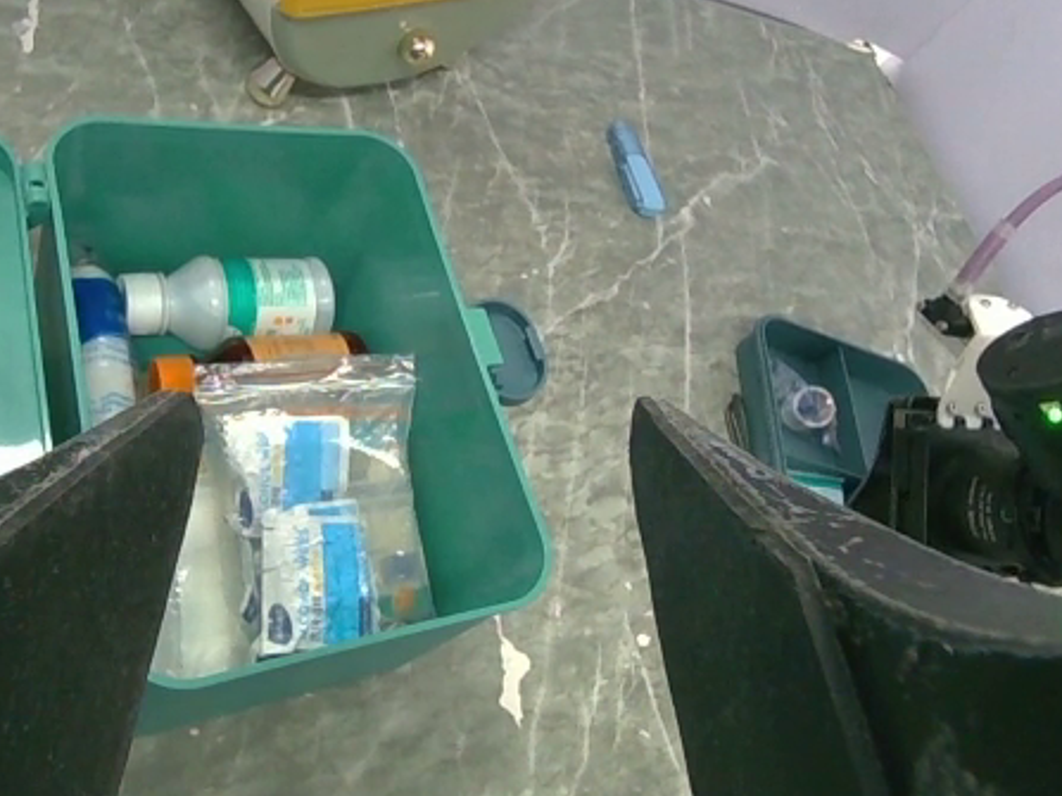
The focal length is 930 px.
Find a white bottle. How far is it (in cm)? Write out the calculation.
Location: (217, 298)
Edges: (129, 315), (331, 284)
Size in the image = √((331 − 129)² + (315 − 284)²) = 204 px
Physical size ≈ 9.7 cm
Distance = focal length × physical size / size in the image = 930 × 9.7 / 204 = 44.2 cm
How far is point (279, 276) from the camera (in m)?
0.451
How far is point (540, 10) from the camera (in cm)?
76.2
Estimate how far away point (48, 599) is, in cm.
9.6
